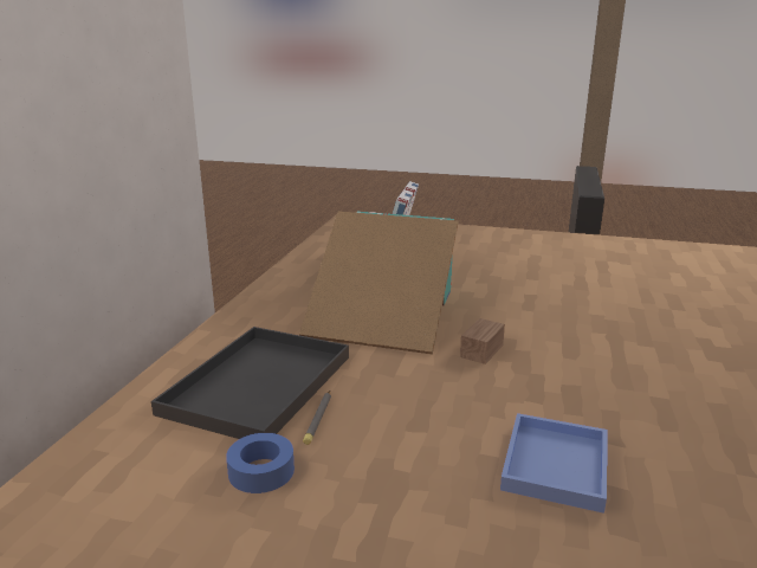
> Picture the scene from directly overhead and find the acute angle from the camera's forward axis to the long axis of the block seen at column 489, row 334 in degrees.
~31°
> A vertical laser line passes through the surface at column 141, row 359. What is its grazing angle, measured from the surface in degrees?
~0°
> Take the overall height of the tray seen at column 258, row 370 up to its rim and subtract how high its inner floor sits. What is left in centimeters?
~1.3 cm
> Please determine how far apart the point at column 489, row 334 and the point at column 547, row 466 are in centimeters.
~20.1 cm
